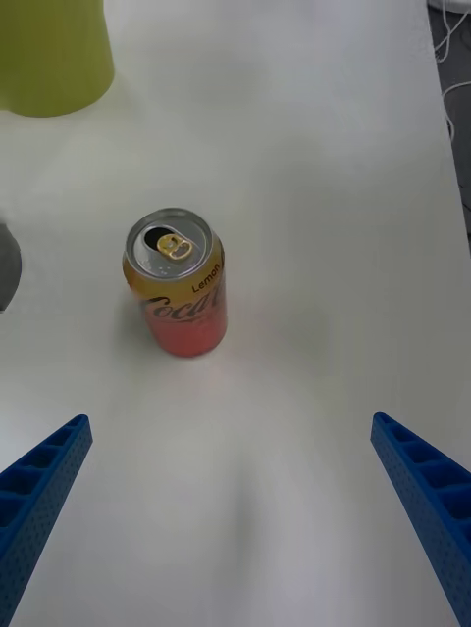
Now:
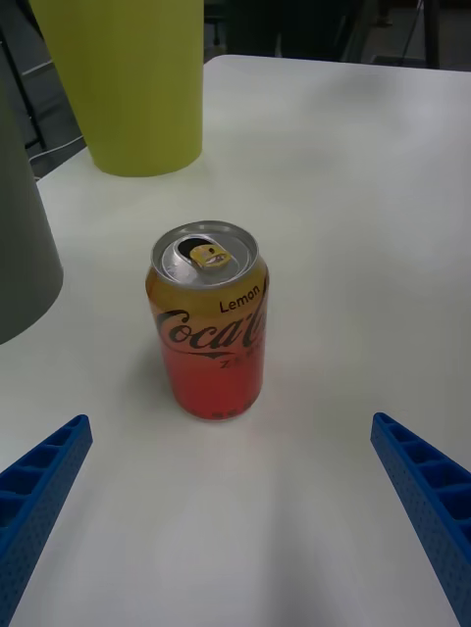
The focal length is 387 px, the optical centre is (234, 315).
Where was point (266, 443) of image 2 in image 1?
[238, 366]
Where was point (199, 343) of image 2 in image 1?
[179, 315]
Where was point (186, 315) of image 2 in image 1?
[167, 300]
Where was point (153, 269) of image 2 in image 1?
[129, 262]
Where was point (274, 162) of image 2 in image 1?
[194, 75]
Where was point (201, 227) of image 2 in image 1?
[161, 215]
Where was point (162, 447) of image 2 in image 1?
[158, 386]
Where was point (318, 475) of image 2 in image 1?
[281, 382]
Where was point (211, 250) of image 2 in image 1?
[174, 239]
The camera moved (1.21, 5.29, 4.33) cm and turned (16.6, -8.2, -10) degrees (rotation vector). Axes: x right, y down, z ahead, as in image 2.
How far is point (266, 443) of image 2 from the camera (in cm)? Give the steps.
In image 1: (238, 366)
Lens distortion: small
Without the rotation = (238, 366) rotated by (-16.6, 8.2, 10) degrees = (276, 494)
Disparity in y = 494 - 443 = 51 px
Pixels from centre = 494 - 315 = 179 px
Depth = (focal length × move down - pixels from centre × move ahead) / disparity = (387 × 5.29 - 179 × 4.33) / 51 = (2047.23 - 775.07) / 51 = 1272.16 / 51 = 24.9 cm
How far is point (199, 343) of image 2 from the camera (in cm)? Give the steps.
In image 1: (179, 315)
Lens distortion: small
Without the rotation = (179, 315) rotated by (-16.6, 8.2, 10) degrees = (225, 424)
Disparity in y = 424 - 343 = 81 px
Pixels from centre = 424 - 315 = 109 px
Depth = (focal length × move down - pixels from centre × move ahead) / disparity = (387 × 5.29 - 109 × 4.33) / 81 = (2047.23 - 471.97) / 81 = 1575.26 / 81 = 19.4 cm
